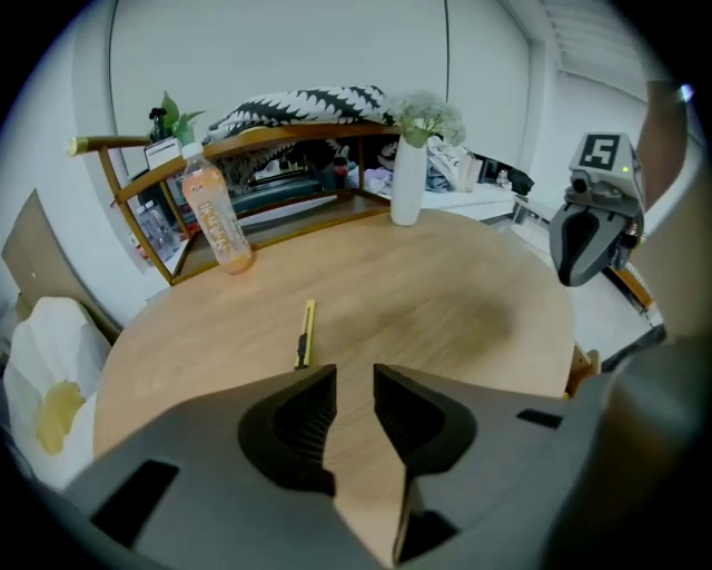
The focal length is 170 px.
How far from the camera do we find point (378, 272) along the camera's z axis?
26.9 cm

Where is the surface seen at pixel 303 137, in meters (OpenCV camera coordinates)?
(-0.112, -0.305, 0.275)

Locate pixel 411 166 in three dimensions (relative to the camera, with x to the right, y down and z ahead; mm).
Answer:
(113, -247, 302)

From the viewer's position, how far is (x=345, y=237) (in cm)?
35.2

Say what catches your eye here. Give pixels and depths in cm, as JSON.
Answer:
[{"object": "counter", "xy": [467, 306], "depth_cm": 21.4}, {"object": "yellow knife", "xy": [305, 334], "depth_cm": 18.2}, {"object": "bottle", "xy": [216, 223], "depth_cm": 20.2}]

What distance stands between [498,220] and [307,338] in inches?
97.78

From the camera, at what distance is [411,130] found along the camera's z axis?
0.815 ft

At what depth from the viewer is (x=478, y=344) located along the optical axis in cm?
17.2

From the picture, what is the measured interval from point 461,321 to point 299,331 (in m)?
0.206

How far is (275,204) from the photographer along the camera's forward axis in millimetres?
559

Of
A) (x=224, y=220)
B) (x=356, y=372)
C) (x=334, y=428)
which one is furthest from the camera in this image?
(x=224, y=220)

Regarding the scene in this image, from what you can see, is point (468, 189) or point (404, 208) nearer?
point (404, 208)

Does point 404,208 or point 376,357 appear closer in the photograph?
point 376,357

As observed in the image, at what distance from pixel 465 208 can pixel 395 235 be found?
3.977 feet

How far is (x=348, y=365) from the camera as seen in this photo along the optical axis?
16.4cm

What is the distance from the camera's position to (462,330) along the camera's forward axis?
0.188 meters

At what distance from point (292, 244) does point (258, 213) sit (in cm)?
34.5

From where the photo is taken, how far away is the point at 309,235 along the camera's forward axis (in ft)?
1.201
